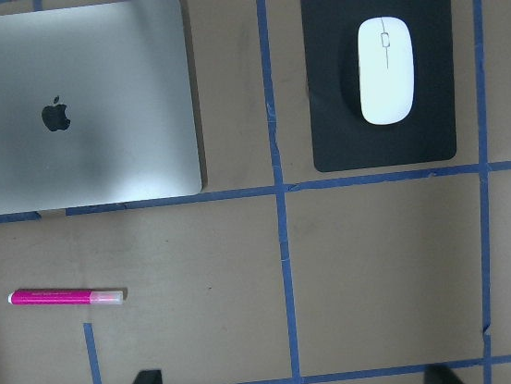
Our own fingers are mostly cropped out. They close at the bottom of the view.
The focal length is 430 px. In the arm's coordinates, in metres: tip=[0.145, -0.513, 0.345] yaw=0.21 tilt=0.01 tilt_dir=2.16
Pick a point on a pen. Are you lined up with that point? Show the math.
Pen: pixel (67, 298)
Spot straight below the gripper: (271, 245)
Gap right in the picture ≈ -0.241 m
Gap up in the picture ≈ -0.058 m
Picture right, in the arm's axes = (cos(yaw), sin(yaw)) = (cos(0.21), sin(0.21)) = (0.978, 0.208)
Picture up, in the arm's axes = (-sin(yaw), cos(yaw)) = (-0.208, 0.978)
Move = gap right × picture right + gap up × picture up = -0.241 × (0.978, 0.208) + (-0.058) × (-0.208, 0.978) = (-0.224, -0.107) m
New position = tip + move = (0.145, -0.513) + (-0.224, -0.107) = (-0.079, -0.620) m
Length of the move = √((-0.224)² + (-0.107)²) = 0.248 m
Lined up (within 0.02 m)? 0.248 ≥ 0.02, so no
